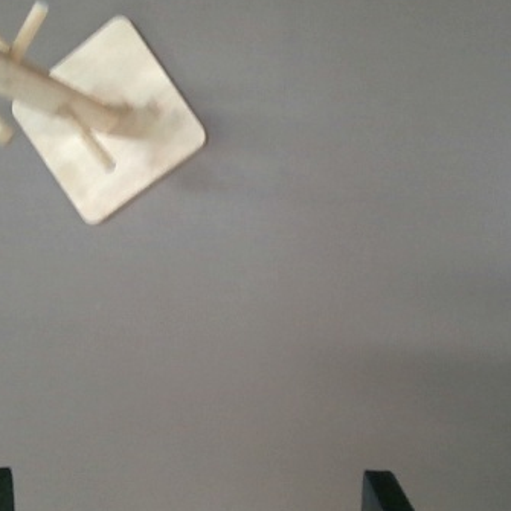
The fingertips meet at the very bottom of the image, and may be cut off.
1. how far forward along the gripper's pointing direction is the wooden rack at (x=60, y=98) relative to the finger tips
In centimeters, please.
approximately 34.0 cm
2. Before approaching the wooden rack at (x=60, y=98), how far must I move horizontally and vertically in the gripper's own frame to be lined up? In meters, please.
left 0.126 m / up 0.183 m
